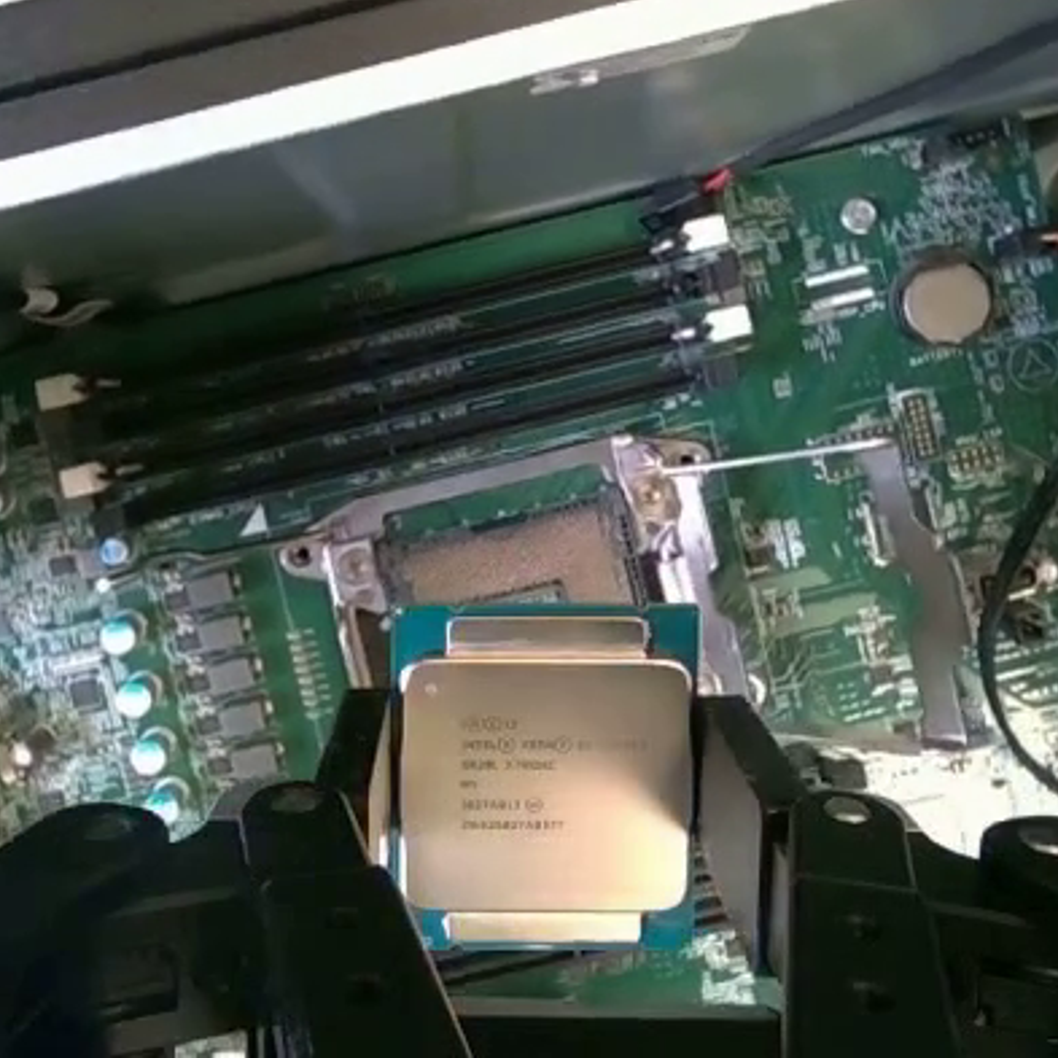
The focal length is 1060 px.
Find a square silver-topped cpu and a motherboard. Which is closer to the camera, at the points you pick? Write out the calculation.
Square silver-topped cpu: pixel (547, 768), depth ≈ 13.8 cm
Motherboard: pixel (773, 399), depth ≈ 25.2 cm
Comparison: 13.8 < 25.2
Closer: square silver-topped cpu
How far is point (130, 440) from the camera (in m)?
0.25
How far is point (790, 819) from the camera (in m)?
0.10
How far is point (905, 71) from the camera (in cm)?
19.4
